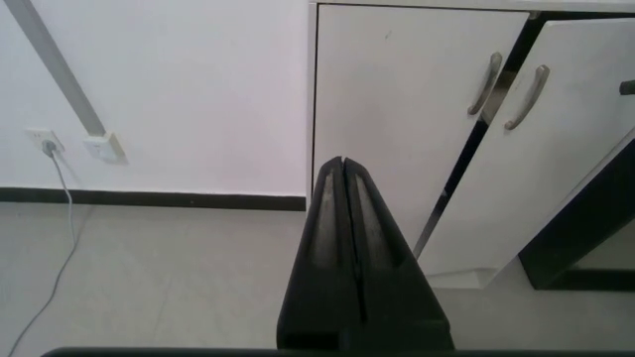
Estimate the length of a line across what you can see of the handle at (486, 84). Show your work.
True size ≈ 9.6 cm
Edges: (473, 114), (500, 54)
Apparent size = √((500 - 473)² + (114 - 54)²) = 66 px
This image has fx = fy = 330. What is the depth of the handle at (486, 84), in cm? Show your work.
Distance = focal length × true size / apparent size = 330 × 9.6 / 66 = 48.0 cm
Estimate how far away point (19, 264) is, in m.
1.056
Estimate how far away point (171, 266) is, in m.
1.067
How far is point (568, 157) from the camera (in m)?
0.601
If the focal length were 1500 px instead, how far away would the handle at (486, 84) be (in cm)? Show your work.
Distance = focal length × true size / apparent size = 1500 × 9.6 / 66 = 218.2 cm
